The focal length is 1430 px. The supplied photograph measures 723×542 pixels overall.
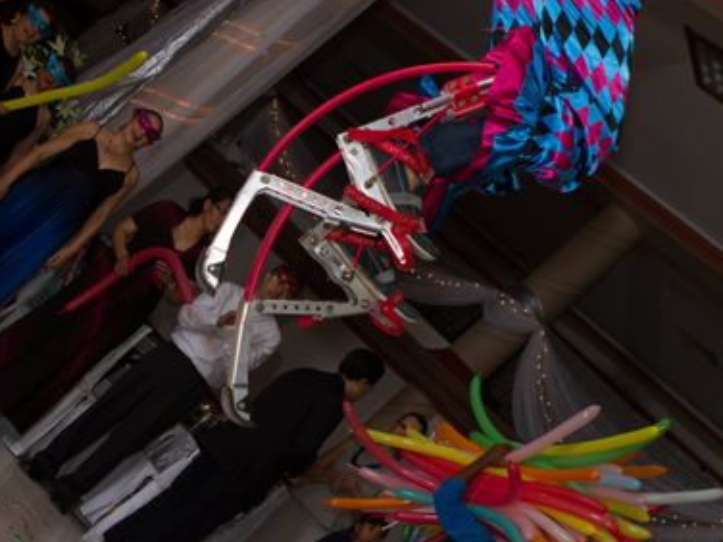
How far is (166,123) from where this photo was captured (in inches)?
172

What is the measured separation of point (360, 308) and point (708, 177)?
8.02 feet

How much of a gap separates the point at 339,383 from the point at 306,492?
3.13 ft

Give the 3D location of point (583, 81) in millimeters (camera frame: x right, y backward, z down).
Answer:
(433, -2768, -370)

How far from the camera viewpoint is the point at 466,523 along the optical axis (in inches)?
136

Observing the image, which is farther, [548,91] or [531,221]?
[531,221]

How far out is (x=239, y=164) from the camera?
6.25 meters

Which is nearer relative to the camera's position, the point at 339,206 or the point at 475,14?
the point at 339,206

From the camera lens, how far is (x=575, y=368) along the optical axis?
619cm

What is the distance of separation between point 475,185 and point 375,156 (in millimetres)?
236

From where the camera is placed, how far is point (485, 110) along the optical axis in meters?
2.73

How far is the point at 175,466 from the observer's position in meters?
4.77

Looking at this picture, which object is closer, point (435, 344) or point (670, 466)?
point (435, 344)

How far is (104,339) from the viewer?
4.86m

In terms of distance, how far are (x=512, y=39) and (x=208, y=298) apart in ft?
6.40

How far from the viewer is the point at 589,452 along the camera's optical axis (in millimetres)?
3444

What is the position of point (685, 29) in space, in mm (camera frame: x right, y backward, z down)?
(1044, -4557, -778)

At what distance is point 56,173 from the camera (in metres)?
4.35

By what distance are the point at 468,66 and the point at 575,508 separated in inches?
46.2

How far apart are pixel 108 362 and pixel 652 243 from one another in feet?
7.11

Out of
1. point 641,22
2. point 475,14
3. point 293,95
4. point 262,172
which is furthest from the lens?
point 293,95

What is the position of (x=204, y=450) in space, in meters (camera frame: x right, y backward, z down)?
(-0.51, -4.69, 0.59)

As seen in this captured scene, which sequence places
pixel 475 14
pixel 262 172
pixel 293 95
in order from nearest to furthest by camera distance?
1. pixel 262 172
2. pixel 475 14
3. pixel 293 95
